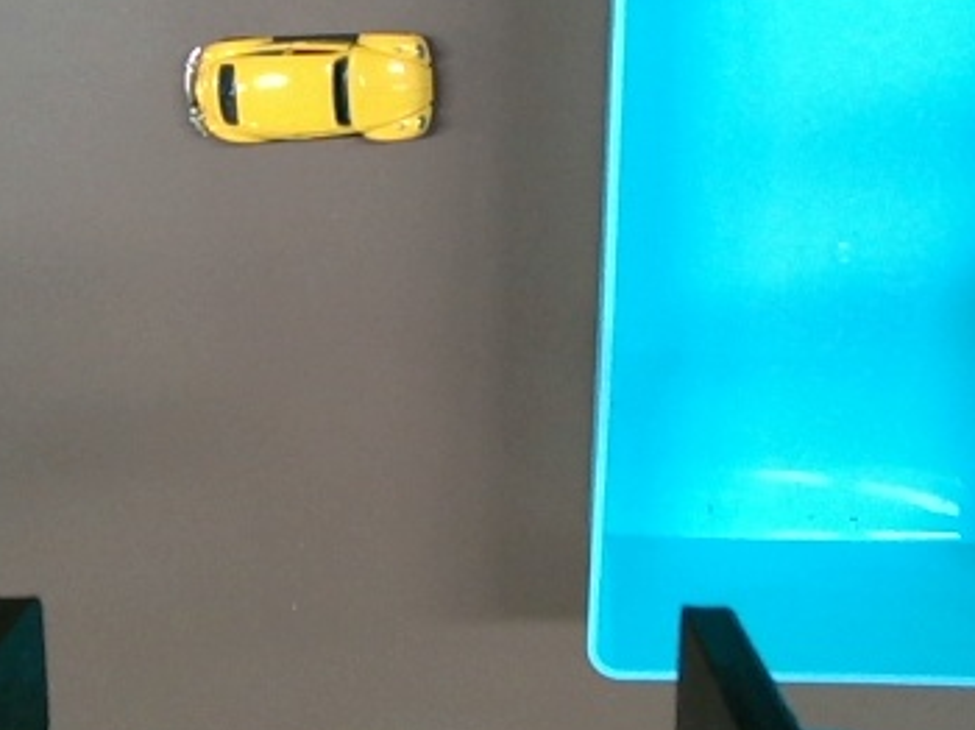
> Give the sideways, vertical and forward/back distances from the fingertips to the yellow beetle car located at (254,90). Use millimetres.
left by 68 mm, then up by 87 mm, then forward by 315 mm
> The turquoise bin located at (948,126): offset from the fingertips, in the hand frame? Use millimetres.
right by 243 mm, then up by 71 mm, then forward by 332 mm
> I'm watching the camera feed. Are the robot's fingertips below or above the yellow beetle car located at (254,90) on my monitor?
below
